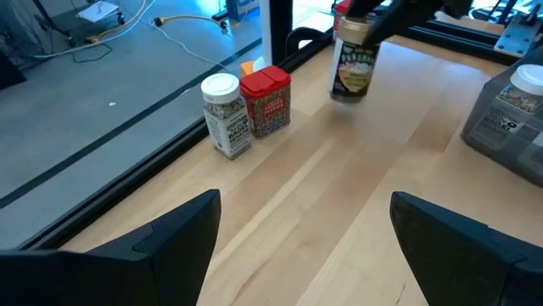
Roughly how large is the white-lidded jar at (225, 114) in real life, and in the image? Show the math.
Real size: about 11.3 cm
Edges: (215, 74), (237, 156)
Size in pixels = sqrt((237 - 215)^2 + (156 - 74)^2) = 85 px
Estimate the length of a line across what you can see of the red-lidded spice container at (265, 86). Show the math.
Real size: about 8.9 cm
Edges: (262, 70), (277, 130)
Size in pixels = sqrt((277 - 262)^2 + (130 - 70)^2) = 62 px
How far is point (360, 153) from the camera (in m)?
0.383
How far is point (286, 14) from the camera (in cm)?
134.5
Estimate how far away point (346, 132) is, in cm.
41.1
